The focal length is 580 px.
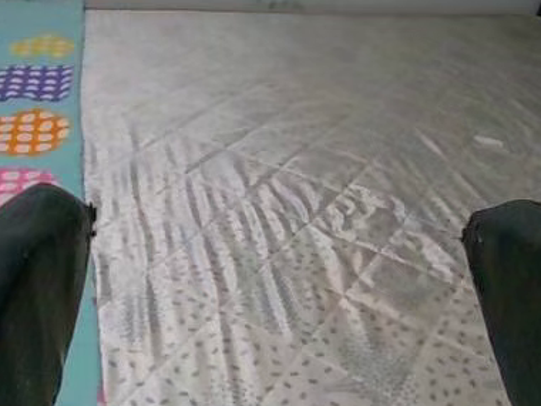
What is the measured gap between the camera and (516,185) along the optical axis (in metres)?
0.893

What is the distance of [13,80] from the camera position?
0.979 metres

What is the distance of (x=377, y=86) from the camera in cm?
114.3

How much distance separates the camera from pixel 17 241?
0.239 ft

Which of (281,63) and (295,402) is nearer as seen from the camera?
(295,402)

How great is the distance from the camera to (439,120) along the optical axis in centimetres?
105.1

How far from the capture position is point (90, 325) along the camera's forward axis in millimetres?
572

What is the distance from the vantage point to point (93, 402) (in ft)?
1.657

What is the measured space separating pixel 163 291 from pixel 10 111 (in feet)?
1.520

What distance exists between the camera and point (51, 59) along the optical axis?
3.502 feet

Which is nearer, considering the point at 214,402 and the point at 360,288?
the point at 214,402

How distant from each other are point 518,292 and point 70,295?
0.224ft

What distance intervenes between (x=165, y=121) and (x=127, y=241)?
30.6cm

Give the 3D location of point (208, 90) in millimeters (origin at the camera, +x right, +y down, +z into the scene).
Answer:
(-113, -204, 1047)

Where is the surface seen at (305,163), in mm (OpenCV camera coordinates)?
(51, -60, 877)

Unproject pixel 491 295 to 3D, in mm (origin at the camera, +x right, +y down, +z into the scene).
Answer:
(37, 15, 100)

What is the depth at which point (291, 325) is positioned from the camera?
60.9 cm

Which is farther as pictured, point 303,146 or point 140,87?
point 140,87

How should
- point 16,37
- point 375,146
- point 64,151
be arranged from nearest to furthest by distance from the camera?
point 64,151
point 375,146
point 16,37

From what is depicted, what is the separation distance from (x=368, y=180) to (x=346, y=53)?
20.18 inches

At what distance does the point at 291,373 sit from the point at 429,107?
682 millimetres

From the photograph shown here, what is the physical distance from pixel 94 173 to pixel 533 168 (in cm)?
67.3

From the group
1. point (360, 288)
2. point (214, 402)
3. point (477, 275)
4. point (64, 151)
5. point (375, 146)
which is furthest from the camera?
point (375, 146)
